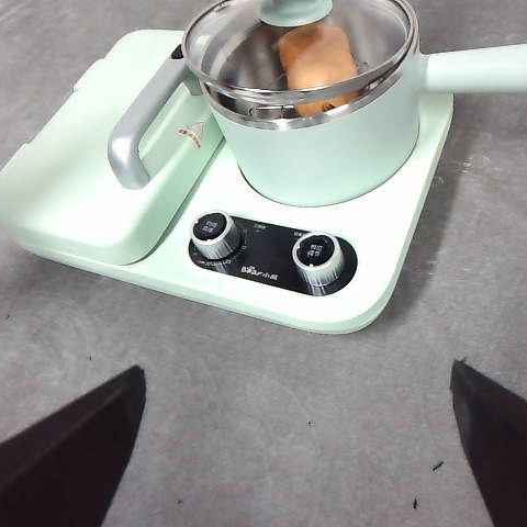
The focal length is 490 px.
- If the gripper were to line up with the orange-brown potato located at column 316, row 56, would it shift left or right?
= right
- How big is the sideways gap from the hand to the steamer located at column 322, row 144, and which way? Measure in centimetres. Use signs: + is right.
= +1.6
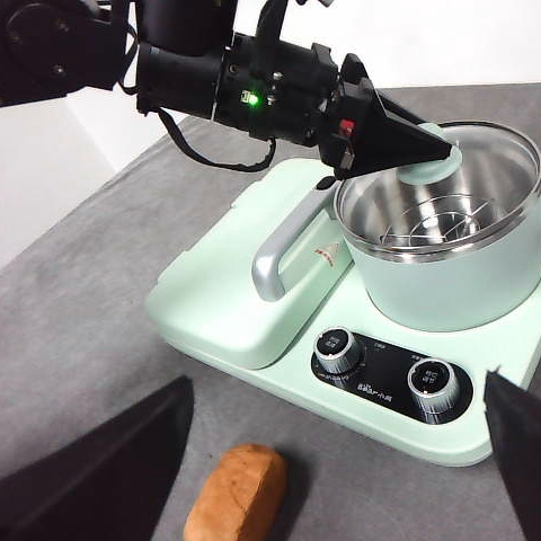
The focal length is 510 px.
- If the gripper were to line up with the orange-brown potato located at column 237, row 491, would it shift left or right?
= left
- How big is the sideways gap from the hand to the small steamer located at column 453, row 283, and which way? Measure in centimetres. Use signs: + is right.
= +8.0
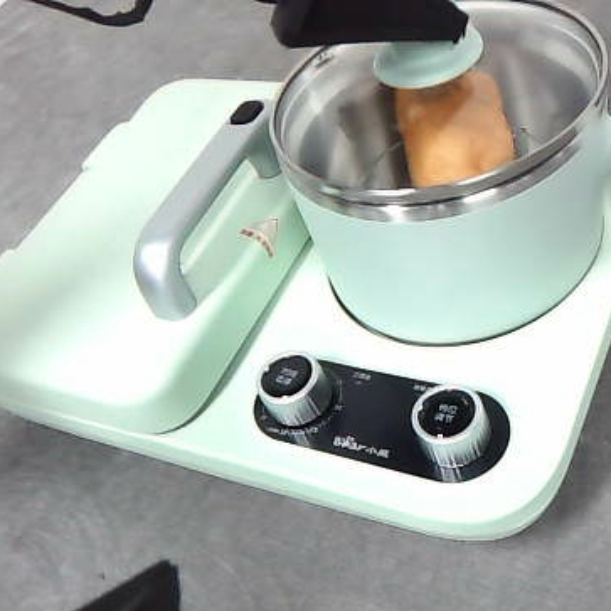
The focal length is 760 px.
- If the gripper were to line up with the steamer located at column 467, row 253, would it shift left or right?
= right
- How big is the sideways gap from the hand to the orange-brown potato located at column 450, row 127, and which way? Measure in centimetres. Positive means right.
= +1.7
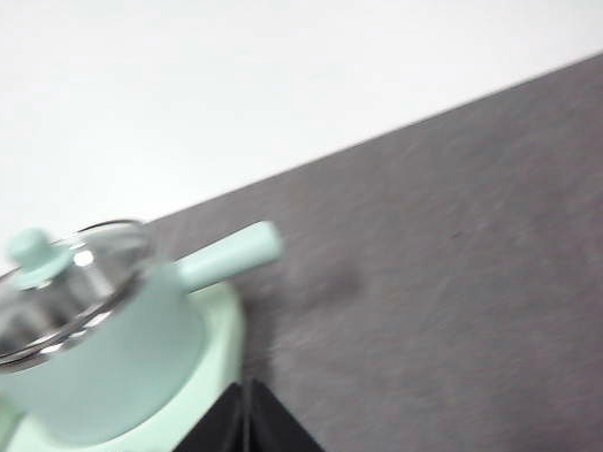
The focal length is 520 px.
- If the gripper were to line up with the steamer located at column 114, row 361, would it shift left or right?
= left
